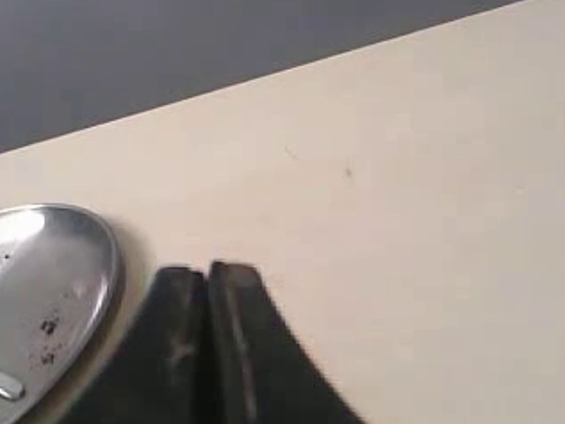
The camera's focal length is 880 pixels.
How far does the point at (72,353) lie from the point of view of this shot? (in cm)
About 46 centimeters from the camera.

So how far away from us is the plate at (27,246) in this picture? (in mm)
Around 564 millimeters.

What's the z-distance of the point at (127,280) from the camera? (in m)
Estimated at 0.50 meters.

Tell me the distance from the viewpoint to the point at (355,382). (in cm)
39 centimeters.

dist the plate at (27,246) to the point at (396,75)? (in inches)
They're about 10 inches apart.

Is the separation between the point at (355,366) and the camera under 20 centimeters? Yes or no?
no

